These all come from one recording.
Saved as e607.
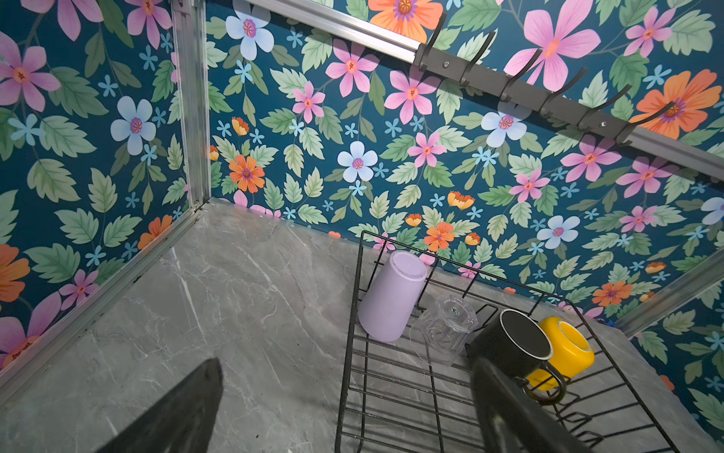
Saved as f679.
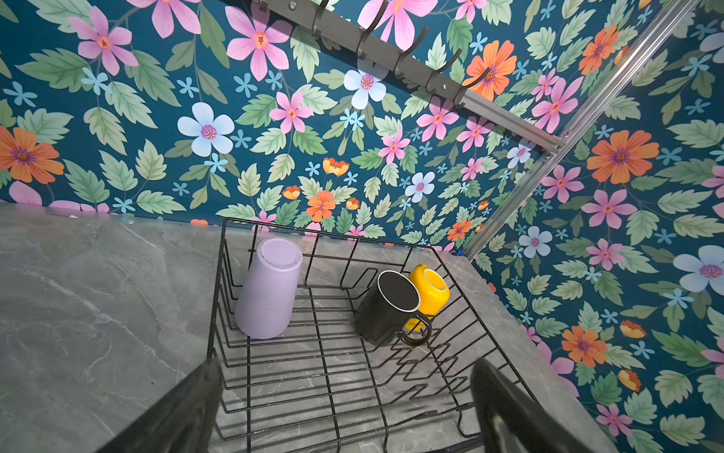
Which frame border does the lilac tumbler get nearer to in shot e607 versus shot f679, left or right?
Right.
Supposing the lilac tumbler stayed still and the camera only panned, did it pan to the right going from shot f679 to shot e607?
No.
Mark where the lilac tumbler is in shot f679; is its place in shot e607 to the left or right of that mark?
Right.
